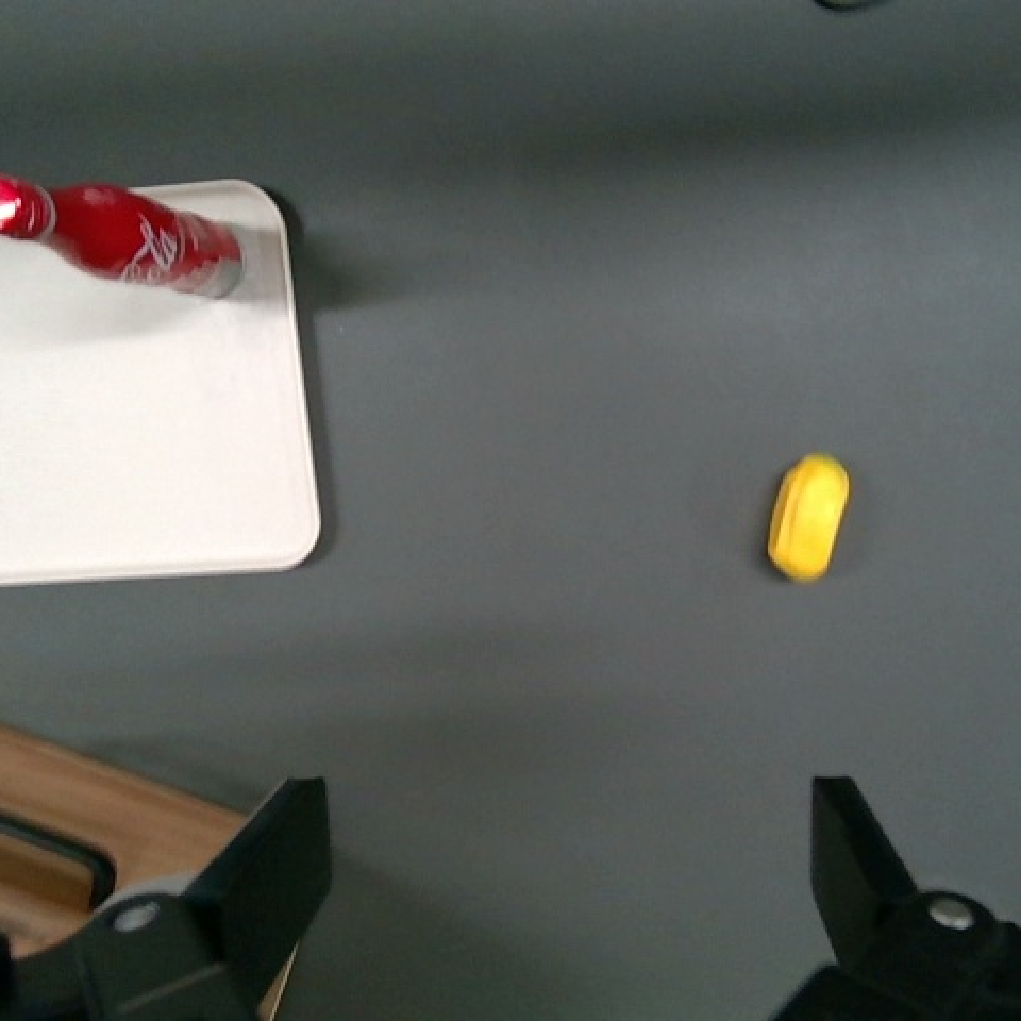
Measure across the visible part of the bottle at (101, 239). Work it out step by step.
Real span ~ 4.9 cm
Edges: (90, 273), (121, 187)
Apparent span = sqrt((121 - 90)**2 + (273 - 187)**2) = 91 px
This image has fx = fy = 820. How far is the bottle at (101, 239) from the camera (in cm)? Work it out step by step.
Distance = focal length * real span / apparent span = 820 * 4.9 / 91 = 44.2 cm
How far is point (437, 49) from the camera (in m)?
0.538
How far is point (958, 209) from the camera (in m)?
0.543
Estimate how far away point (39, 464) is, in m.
0.590
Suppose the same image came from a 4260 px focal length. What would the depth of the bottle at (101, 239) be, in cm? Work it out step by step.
Distance = focal length * real span / apparent span = 4260 * 4.9 / 91 = 229.4 cm
